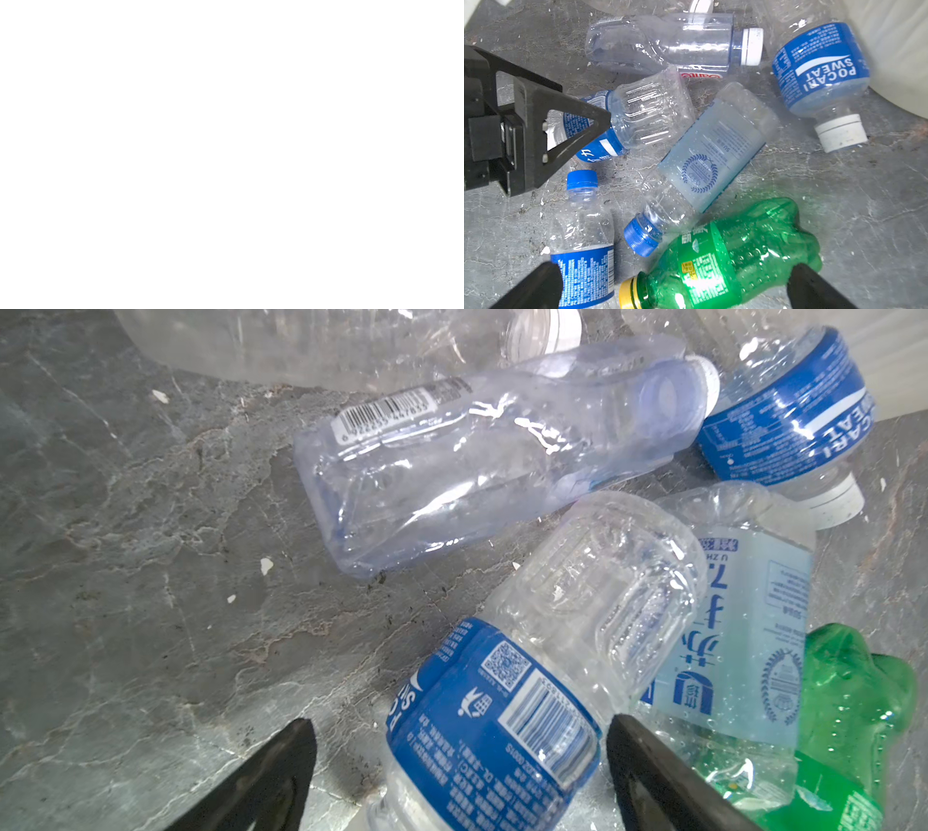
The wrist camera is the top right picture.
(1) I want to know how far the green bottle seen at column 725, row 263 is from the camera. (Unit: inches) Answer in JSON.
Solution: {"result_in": 6.7}
